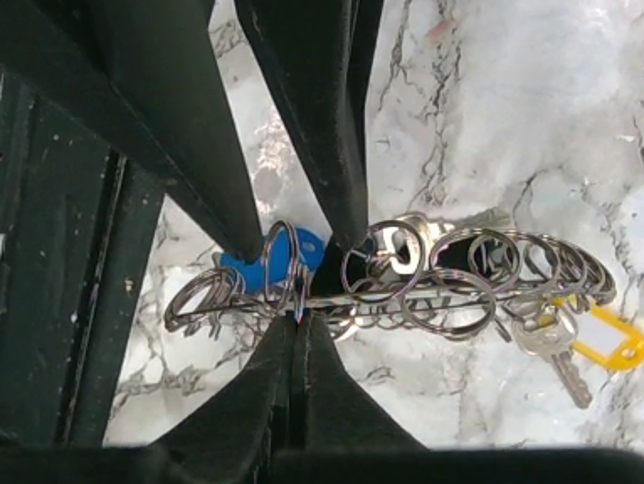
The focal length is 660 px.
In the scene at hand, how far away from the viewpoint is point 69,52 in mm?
92

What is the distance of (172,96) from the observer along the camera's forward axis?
4.46 inches

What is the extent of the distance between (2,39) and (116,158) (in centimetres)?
23.2

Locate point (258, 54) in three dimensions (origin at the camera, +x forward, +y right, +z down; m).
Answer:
(0.099, -0.010, -0.028)

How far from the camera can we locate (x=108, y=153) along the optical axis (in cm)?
30.7

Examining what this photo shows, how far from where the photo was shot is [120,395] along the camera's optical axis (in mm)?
348

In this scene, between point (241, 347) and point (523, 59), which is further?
point (241, 347)

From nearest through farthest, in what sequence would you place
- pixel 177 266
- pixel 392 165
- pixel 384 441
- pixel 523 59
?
1. pixel 384 441
2. pixel 523 59
3. pixel 392 165
4. pixel 177 266

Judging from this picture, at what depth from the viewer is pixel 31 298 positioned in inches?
13.52

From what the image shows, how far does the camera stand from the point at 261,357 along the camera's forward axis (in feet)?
0.39

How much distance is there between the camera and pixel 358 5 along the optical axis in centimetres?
13.4

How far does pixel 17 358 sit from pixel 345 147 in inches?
11.98

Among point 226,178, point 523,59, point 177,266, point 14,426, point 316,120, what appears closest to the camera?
point 316,120

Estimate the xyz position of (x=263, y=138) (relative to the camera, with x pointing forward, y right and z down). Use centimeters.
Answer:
(28.6, -2.5, -4.5)

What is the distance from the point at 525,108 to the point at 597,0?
0.150 feet

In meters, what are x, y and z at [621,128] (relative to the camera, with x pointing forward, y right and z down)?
(0.251, 0.115, -0.044)

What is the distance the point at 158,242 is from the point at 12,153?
0.08m

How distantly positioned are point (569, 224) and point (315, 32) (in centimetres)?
20.2

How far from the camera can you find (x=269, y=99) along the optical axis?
0.28 m

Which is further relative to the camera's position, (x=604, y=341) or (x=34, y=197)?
(x=34, y=197)

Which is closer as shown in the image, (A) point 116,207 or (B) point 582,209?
(B) point 582,209

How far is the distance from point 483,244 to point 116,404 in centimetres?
25.5

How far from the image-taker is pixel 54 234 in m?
0.33
